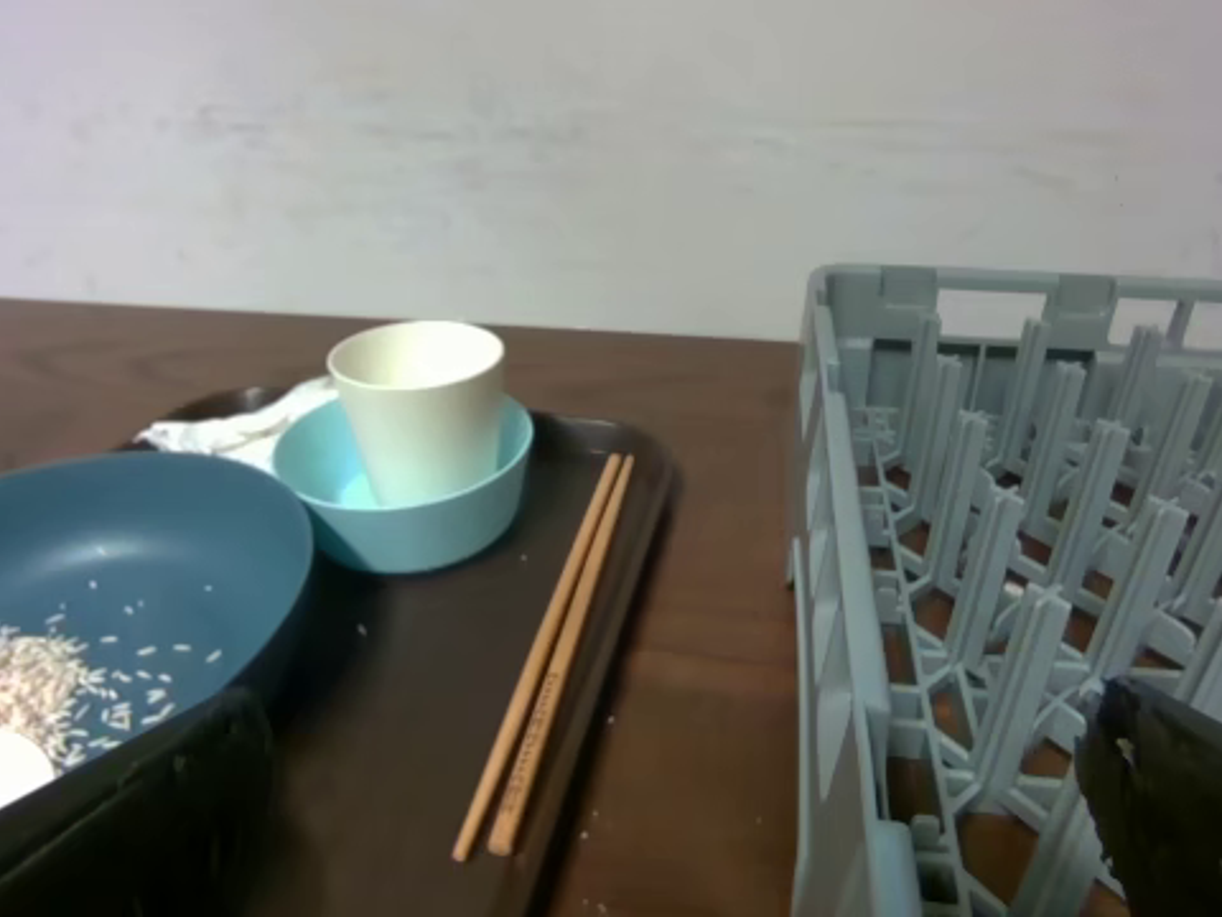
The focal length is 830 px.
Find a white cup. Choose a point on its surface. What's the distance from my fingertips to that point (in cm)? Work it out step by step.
Where the fingertips would meet: pixel (662, 758), depth ≈ 9.5 cm
White cup: pixel (444, 462), depth ≈ 35.9 cm
Ahead = object depth − fingertip depth = 35.9 − 9.5 = 26.4 cm
Right of the fingertips ≈ -9.5 cm
Down from the fingertips ≈ -3.2 cm
Distance = √(ahead² + right² + down²) = √(26.4² + (-9.5)² + (-3.2)²) = 28.2 cm
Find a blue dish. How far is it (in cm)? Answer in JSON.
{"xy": [143, 543], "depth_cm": 36.2}
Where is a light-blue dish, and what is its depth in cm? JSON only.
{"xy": [380, 538], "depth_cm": 35.2}
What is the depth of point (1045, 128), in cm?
52.6
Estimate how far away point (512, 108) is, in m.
0.56
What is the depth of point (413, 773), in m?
0.28
